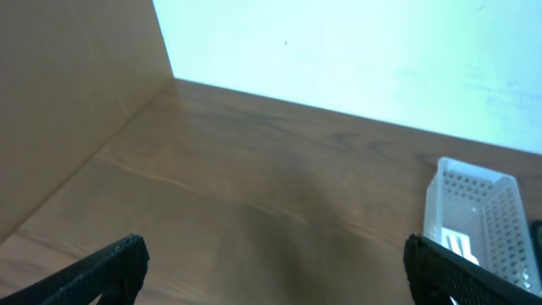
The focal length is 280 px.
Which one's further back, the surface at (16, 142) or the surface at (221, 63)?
The surface at (221, 63)
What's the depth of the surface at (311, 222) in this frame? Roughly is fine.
52 cm
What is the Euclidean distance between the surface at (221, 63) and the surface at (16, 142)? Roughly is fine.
47 cm
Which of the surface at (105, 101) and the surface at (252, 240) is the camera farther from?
The surface at (105, 101)
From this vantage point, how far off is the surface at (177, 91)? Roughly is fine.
80 cm
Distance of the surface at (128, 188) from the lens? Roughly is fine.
57 cm
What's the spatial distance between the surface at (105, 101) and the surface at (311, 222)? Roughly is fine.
52 cm
